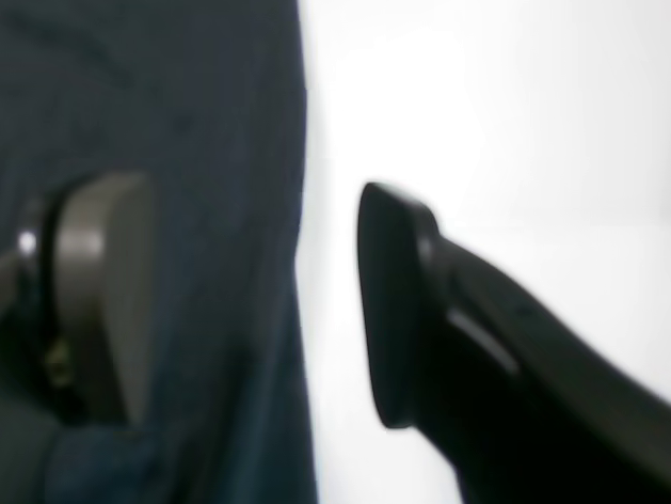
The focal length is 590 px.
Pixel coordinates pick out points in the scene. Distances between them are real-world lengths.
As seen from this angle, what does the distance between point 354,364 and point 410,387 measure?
0.077 metres

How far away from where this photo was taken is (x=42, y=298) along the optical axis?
7.5cm

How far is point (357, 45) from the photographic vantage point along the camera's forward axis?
0.194 m

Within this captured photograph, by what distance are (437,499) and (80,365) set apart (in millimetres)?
122

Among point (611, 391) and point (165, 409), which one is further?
point (165, 409)

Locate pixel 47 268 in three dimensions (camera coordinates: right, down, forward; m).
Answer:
(-0.039, 0.002, 0.075)

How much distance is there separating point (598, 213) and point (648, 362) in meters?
0.051

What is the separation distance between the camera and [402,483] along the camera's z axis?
16.6 centimetres

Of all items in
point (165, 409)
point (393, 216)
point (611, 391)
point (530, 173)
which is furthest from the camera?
point (530, 173)

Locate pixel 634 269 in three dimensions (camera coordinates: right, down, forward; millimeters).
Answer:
(97, 6, 209)

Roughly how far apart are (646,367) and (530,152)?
7.9cm

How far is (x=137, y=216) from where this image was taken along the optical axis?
0.097m

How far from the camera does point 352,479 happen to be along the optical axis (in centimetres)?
16.2

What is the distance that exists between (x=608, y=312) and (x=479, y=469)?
138 millimetres

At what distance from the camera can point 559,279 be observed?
19.9 cm

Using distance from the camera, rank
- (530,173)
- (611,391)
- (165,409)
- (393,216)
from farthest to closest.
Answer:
(530,173), (165,409), (393,216), (611,391)

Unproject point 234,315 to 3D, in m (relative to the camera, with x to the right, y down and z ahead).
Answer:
(-0.029, 0.018, 0.161)

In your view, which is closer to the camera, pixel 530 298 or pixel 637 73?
pixel 530 298

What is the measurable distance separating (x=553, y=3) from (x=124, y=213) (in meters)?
0.193

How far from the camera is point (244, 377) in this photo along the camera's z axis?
15.8cm

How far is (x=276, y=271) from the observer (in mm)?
168

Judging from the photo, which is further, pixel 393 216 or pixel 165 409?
pixel 165 409

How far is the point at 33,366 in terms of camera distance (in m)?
0.080
